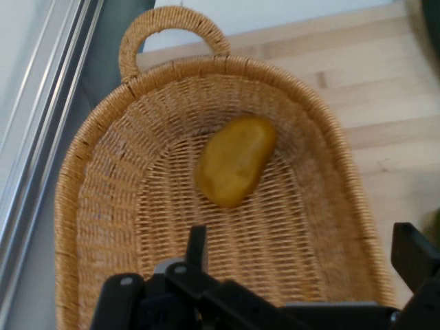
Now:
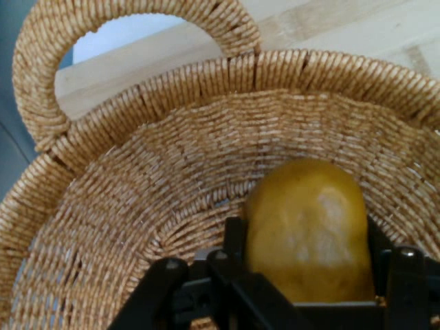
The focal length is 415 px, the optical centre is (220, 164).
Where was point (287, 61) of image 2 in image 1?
[239, 61]
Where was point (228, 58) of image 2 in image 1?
[214, 55]
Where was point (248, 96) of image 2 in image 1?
[223, 77]
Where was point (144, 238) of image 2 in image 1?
[161, 144]
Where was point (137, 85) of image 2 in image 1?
[172, 60]
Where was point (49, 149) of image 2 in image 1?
[127, 82]
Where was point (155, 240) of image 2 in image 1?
[166, 147]
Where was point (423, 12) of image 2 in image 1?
[332, 55]
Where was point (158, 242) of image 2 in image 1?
[168, 147]
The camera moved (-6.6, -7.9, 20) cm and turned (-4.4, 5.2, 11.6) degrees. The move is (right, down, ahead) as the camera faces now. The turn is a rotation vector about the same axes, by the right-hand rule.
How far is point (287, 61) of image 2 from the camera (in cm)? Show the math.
In image 1: (239, 61)
Lens distortion: small
With the camera's turn undone = (239, 61) rotated by (4.4, -5.2, -11.6) degrees = (177, 28)
Disparity in x = 177 - 287 = -110 px
Pixels from centre = 177 - 220 = -43 px
Depth = (focal length * move right - pixels from centre * move ahead) / disparity = (415 * (-6.6) - (-43) * 20) / (-110) = (-2739 - (-860)) / (-110) = -1879 / (-110) = 17.1 cm
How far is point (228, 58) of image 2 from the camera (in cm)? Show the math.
In image 1: (214, 55)
Lens distortion: small
With the camera's turn undone = (214, 55) rotated by (4.4, -5.2, -11.6) degrees = (150, 27)
Disparity in x = 150 - 228 = -78 px
Pixels from centre = 150 - 220 = -70 px
Depth = (focal length * move right - pixels from centre * move ahead) / disparity = (415 * (-6.6) - (-70) * 20) / (-78) = (-2739 - (-1400)) / (-78) = -1339 / (-78) = 17.2 cm
